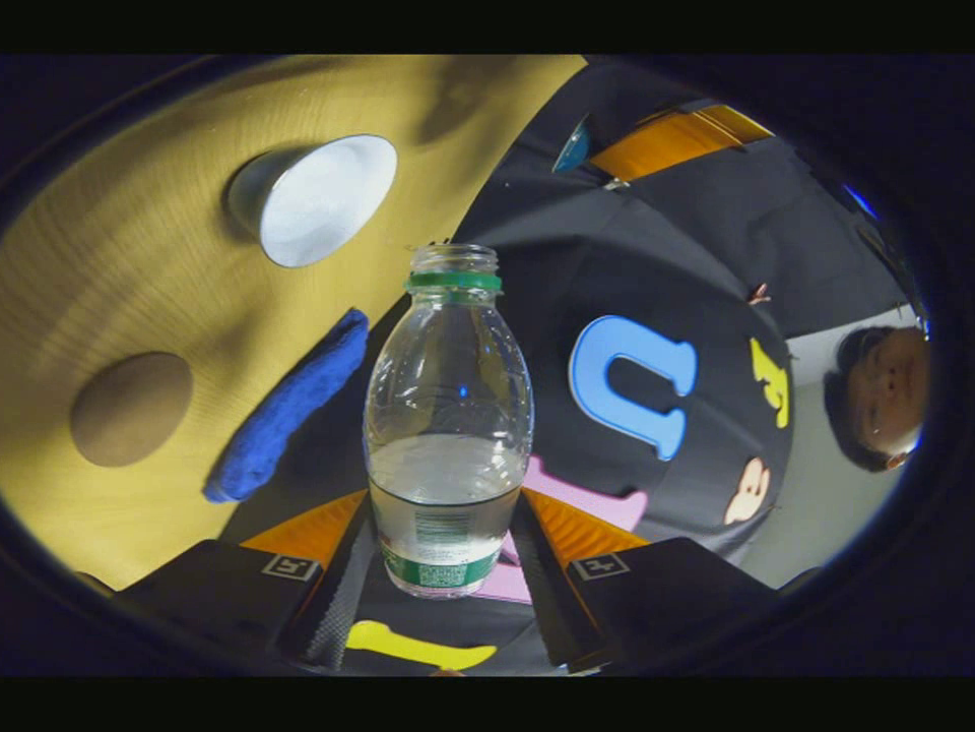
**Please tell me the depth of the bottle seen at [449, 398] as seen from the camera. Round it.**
Roughly 0.10 m from the viewpoint.

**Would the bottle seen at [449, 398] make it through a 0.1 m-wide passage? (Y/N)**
Y

